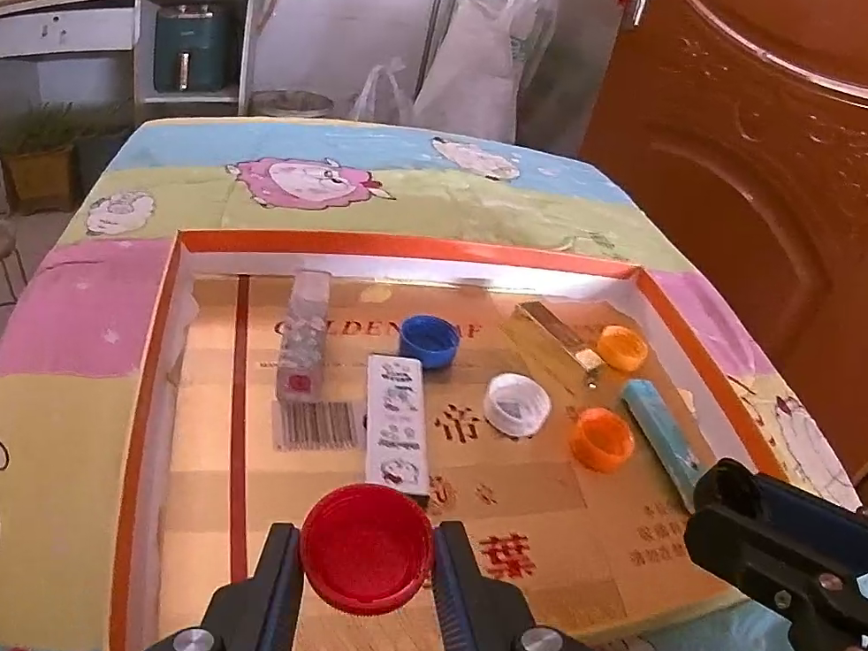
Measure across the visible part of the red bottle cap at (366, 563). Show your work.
True span ~ 3.1 cm
Edge pixels: (366, 483), (366, 616)
Span in the image = 616 - 483 = 133 px
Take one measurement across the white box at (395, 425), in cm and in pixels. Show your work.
True span ~ 2.5 cm
Edge pixels: (365, 425), (425, 425)
Span in the image = 425 - 365 = 60 px
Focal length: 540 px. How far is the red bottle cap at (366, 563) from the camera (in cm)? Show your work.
Depth = focal length * true span / span in the image = 540 * 3.1 / 133 = 12.6 cm
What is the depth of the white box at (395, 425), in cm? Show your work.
Depth = focal length * true span / span in the image = 540 * 2.5 / 60 = 22.5 cm
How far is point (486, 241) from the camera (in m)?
0.383
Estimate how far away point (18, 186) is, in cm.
142.4
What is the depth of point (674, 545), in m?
0.217
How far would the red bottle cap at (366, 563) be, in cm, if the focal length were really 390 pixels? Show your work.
Depth = focal length * true span / span in the image = 390 * 3.1 / 133 = 9.1 cm
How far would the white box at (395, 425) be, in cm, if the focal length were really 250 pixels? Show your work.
Depth = focal length * true span / span in the image = 250 * 2.5 / 60 = 10.4 cm
